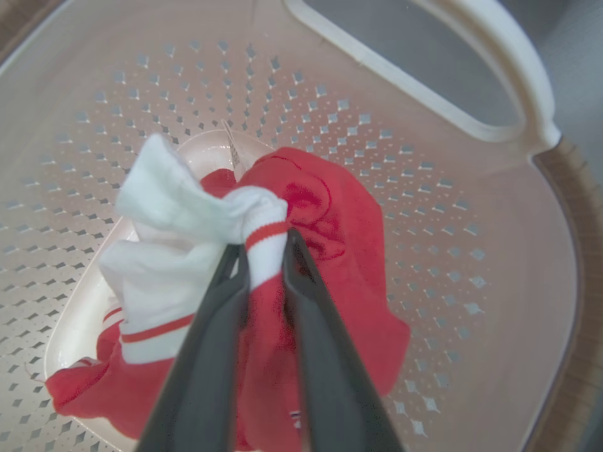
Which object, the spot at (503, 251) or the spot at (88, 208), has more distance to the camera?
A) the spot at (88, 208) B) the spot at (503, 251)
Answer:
A
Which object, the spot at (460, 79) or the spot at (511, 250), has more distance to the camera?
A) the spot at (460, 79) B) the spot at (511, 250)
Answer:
A
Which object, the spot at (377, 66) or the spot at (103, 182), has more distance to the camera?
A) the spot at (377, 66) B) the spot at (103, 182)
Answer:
B
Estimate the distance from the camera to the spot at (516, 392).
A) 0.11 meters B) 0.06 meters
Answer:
A
